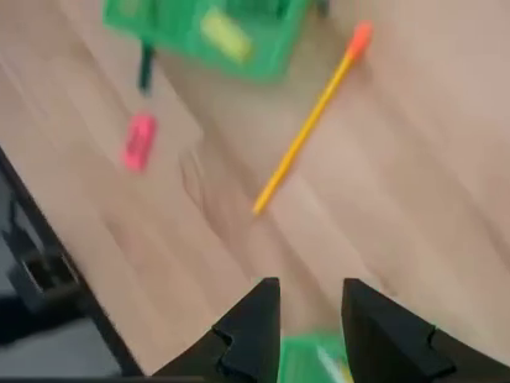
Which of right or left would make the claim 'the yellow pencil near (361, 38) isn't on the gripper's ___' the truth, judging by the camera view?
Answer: left
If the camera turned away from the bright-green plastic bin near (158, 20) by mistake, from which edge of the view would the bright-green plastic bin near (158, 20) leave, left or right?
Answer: left
